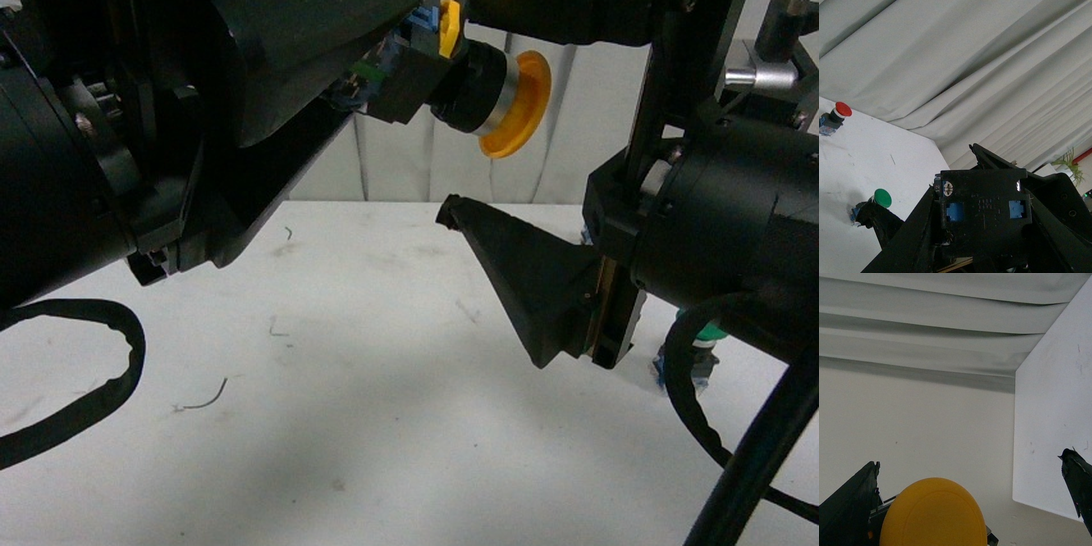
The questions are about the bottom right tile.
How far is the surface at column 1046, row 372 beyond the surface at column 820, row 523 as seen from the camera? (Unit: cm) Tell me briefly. The surface at column 1046, row 372 sits 56.8 cm further back.
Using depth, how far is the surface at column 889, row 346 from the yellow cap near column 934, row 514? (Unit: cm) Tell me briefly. Looks like 70.3 cm.
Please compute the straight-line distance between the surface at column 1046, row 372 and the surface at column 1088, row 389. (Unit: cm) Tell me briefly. Somewhere around 19.0 cm.
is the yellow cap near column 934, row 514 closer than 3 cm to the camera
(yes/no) No.
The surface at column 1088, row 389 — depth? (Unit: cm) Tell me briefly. I'd say 45.1 cm.
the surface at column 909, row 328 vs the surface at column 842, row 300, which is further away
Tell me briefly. The surface at column 909, row 328 is more distant.
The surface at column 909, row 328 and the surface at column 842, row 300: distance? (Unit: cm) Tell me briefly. Best guess: 17.3 cm.
